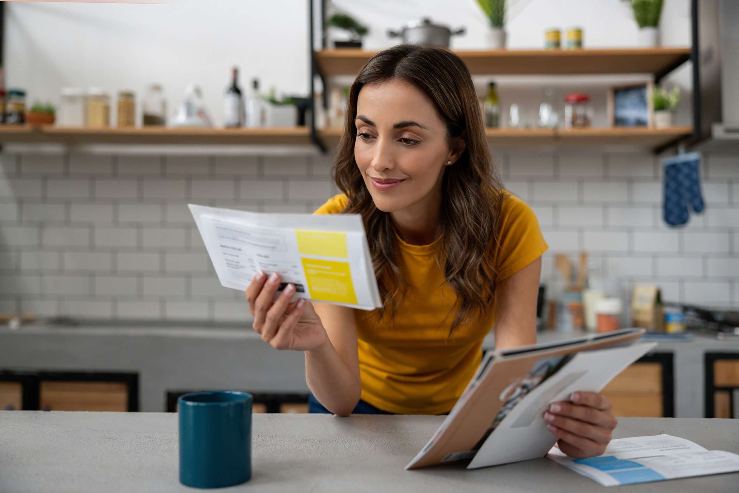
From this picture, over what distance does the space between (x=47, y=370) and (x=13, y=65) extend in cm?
171

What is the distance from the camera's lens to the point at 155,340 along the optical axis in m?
2.52

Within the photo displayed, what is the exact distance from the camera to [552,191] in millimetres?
2992

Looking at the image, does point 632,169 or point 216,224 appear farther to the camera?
point 632,169

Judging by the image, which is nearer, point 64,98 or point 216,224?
point 216,224

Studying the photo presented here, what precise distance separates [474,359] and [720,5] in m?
2.17

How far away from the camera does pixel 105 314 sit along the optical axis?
3.09 metres

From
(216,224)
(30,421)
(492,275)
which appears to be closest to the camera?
(216,224)

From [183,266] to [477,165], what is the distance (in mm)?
2155

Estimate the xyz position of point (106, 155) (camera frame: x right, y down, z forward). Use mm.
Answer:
(-1387, -478, 3107)

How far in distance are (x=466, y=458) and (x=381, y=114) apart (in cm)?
64

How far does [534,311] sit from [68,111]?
2560mm

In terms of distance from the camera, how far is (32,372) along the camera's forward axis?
2.55 m

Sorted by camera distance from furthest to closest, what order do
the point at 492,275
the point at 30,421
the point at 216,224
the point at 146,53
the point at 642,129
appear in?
the point at 146,53, the point at 642,129, the point at 492,275, the point at 30,421, the point at 216,224

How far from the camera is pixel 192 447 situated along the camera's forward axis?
29.6 inches

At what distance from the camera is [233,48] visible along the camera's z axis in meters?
3.11

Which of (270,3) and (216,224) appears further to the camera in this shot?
(270,3)

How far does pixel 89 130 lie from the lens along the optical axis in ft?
8.99

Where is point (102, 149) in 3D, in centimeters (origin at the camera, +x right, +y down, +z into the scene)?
(-140, -51, 310)

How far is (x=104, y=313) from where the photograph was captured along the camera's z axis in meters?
3.09

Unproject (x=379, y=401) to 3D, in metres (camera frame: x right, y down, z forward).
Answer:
(0.02, 0.37, 1.42)

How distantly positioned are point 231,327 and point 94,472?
2.04m

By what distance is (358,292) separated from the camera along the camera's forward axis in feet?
2.68
